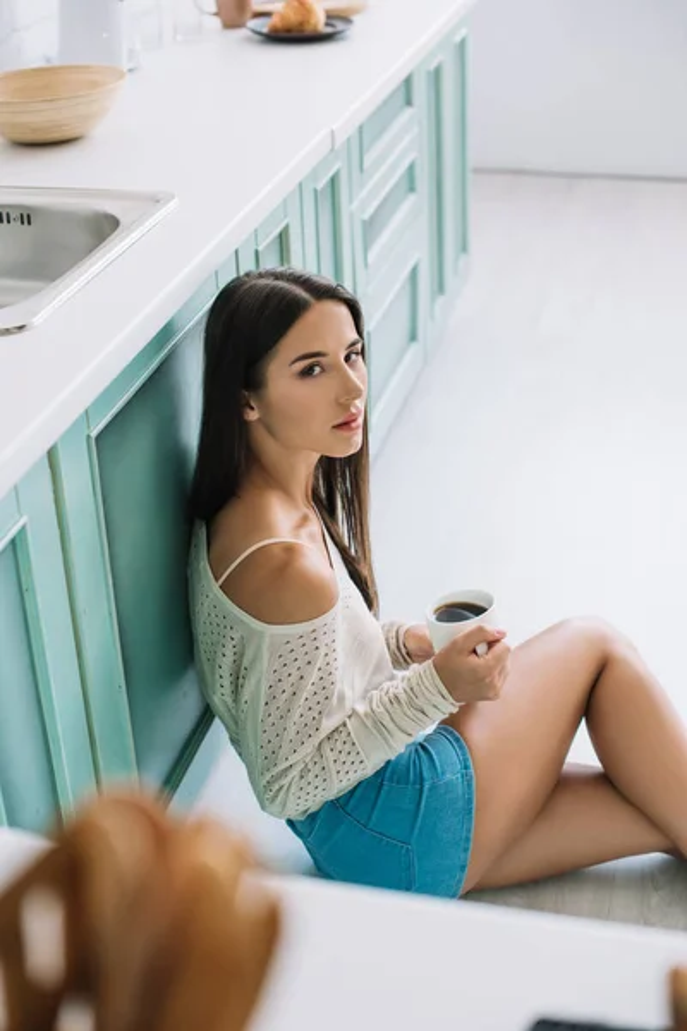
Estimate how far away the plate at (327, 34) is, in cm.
285.1
